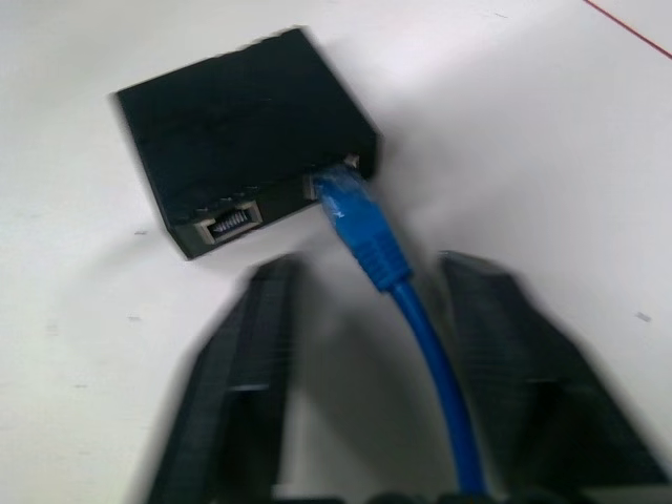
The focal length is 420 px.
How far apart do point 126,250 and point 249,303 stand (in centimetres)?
5.2

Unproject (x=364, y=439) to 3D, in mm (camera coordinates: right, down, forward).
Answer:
(7, 40, 88)

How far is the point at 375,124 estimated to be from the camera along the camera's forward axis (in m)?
0.124

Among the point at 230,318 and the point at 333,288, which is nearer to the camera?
the point at 230,318

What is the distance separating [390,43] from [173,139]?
0.259ft

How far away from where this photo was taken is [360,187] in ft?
0.322

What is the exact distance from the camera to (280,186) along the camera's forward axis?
9.9 cm

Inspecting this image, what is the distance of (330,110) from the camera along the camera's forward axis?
0.341 ft

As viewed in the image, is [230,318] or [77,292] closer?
[230,318]

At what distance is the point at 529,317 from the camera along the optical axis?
0.239 ft

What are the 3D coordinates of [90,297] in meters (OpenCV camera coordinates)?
(-0.062, 0.012, 0.107)

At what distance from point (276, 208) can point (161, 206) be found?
2.8cm

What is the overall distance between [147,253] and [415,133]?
3.25 inches

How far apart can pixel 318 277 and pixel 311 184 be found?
0.024 m

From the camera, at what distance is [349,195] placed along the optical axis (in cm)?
9.6

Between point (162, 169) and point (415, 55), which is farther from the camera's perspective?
point (415, 55)

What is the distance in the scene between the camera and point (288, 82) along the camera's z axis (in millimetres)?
107

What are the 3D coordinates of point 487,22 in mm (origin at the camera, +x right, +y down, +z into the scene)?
(53, -78, 140)

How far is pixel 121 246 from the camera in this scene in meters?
0.113

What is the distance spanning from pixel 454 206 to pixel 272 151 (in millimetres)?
50

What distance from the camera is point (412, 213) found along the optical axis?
0.368 feet
